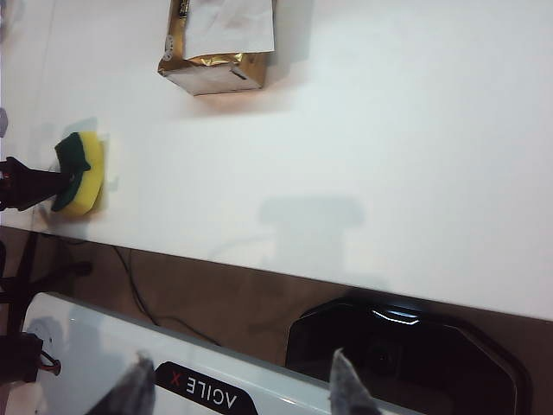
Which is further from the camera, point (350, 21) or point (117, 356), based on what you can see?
point (117, 356)

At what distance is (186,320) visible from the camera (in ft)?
4.84

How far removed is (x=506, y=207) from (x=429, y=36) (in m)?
0.14

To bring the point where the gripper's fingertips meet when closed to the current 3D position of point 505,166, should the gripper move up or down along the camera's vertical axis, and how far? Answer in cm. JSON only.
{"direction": "up", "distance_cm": 6.4}

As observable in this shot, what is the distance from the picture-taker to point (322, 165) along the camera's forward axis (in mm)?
344

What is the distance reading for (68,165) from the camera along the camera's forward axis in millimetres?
516

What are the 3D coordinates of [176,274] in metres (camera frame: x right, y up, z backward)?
(-0.408, -0.266, -1.531)

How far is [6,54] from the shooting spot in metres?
0.72

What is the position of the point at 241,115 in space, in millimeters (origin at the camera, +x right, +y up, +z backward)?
(-41, 93, -402)

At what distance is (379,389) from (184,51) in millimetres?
861

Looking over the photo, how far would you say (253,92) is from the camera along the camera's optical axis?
397 mm

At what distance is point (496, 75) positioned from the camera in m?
0.28

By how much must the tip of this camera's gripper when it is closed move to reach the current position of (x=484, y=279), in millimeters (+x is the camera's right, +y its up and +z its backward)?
(146, -12, -171)

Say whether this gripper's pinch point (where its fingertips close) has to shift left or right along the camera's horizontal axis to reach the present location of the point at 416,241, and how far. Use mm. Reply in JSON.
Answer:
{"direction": "right", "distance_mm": 109}

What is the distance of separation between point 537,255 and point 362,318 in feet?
2.59

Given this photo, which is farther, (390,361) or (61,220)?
(390,361)

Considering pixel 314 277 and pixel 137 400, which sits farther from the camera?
pixel 314 277

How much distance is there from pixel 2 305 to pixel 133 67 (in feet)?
7.03

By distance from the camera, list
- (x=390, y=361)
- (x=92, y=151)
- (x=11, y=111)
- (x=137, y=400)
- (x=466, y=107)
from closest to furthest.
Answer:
(x=137, y=400) < (x=466, y=107) < (x=92, y=151) < (x=11, y=111) < (x=390, y=361)

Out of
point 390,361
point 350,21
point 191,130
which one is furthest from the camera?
point 390,361

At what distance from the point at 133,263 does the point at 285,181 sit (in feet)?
4.87

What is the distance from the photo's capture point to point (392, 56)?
323 mm

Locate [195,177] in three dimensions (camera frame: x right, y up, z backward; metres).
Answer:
(-0.093, 0.031, -0.423)

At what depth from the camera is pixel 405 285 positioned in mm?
293

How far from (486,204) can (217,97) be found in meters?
0.28

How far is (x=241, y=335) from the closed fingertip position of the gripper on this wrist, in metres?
1.31

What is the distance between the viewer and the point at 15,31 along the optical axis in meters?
0.72
